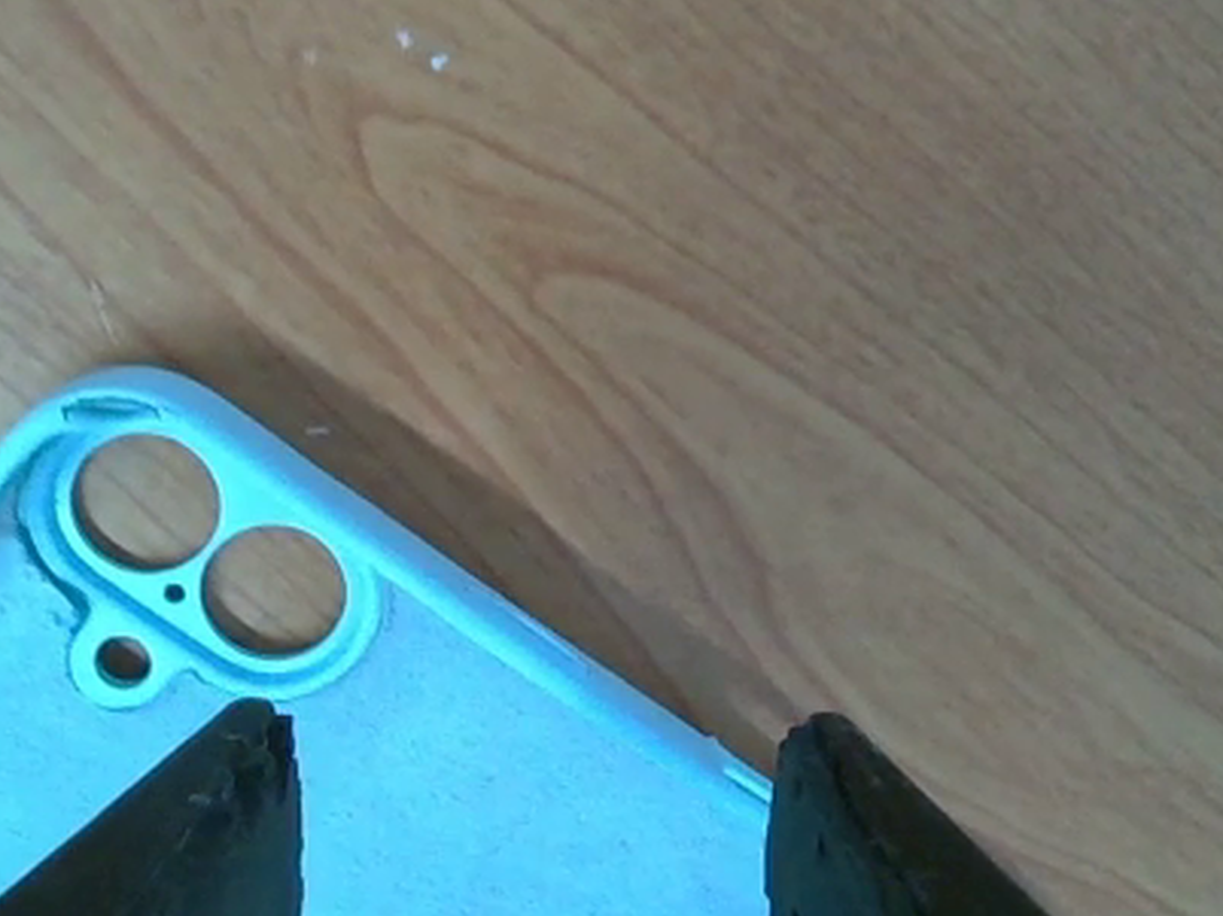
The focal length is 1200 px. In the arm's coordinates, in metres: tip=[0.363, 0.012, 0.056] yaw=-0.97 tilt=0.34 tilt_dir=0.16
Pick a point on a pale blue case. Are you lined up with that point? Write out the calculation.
Pale blue case: at (533, 850)
Spot straight below the gripper: (488, 550)
Offset right in the picture ≈ 0.005 m
Offset up in the picture ≈ -0.037 m
Picture right, in the arm's axes = (cos(yaw), sin(yaw)) = (cos(-0.97), sin(-0.97)) = (0.565, -0.825)
Picture up, in the arm's axes = (-sin(yaw), cos(yaw)) = (0.825, 0.565)
Move = offset right * picture right + offset up * picture up = 0.005 * (0.565, -0.825) + (-0.037) * (0.825, 0.565) = (-0.028, -0.025) m
New position = tip + move = (0.363, 0.012) + (-0.028, -0.025) = (0.335, -0.013) m
Distance to move = sqrt((-0.028)^2 + (-0.025)^2) = 0.038 m
Lined up (within 0.02 m)? 0.038 >= 0.02, so no
